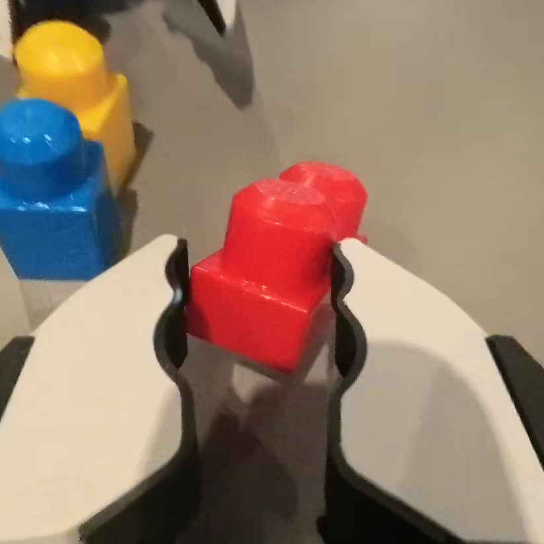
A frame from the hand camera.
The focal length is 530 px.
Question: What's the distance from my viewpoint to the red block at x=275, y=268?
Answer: Roughly 0.124 m from the viewpoint.

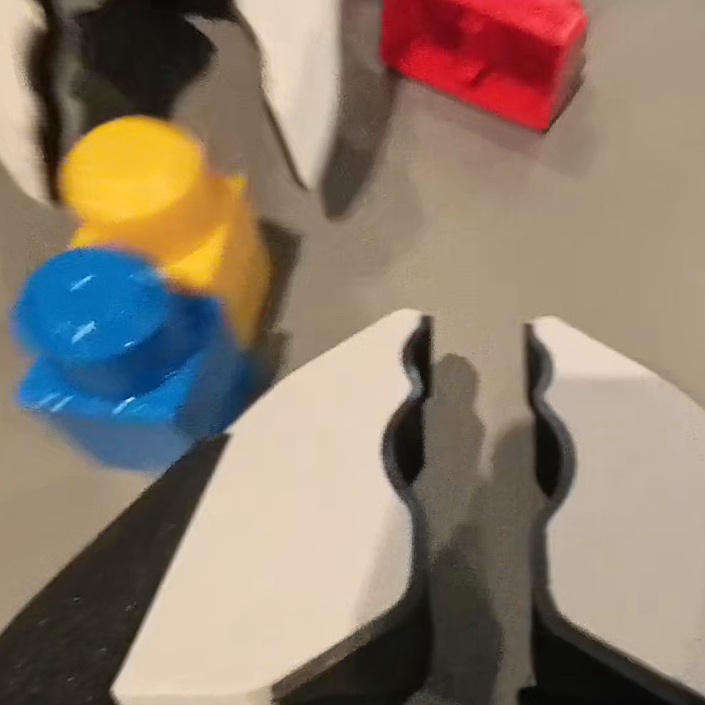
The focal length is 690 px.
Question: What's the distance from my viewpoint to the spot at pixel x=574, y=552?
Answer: Roughly 0.072 m from the viewpoint.

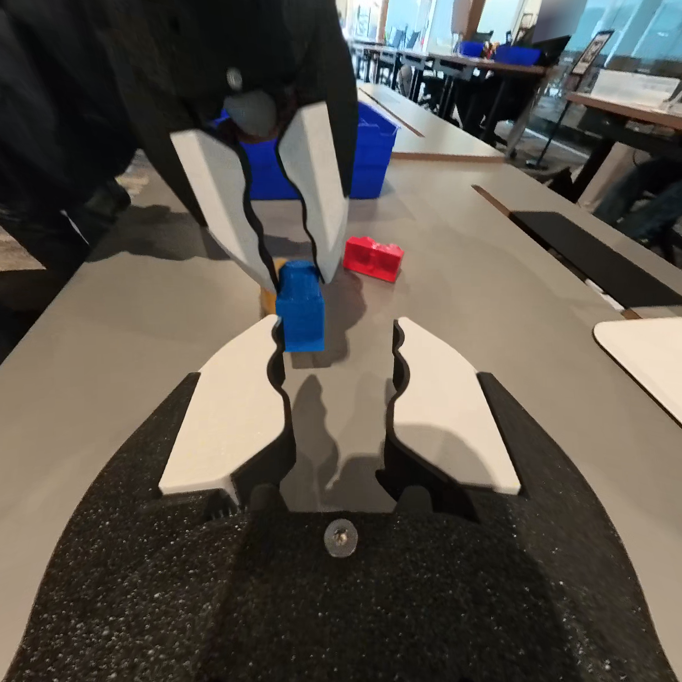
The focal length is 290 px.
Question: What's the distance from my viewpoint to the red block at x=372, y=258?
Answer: Roughly 0.317 m from the viewpoint.

